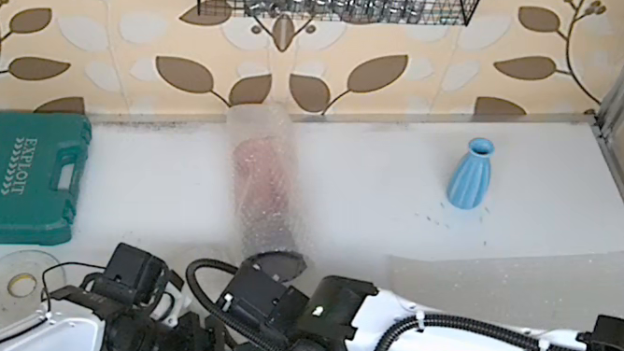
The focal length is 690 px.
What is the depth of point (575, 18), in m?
1.098
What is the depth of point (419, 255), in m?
1.072
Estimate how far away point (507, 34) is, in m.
1.122
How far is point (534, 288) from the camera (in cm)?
101.1
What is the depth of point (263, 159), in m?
1.049
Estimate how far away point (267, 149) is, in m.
1.055
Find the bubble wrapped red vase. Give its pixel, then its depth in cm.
(264, 147), 105.9 cm
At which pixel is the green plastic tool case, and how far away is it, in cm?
(18, 177), 108.3 cm
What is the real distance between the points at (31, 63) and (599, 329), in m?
0.963
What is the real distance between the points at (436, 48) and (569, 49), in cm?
22.3
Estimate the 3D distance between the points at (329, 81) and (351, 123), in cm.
8.6
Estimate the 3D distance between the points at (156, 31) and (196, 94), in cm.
15.3
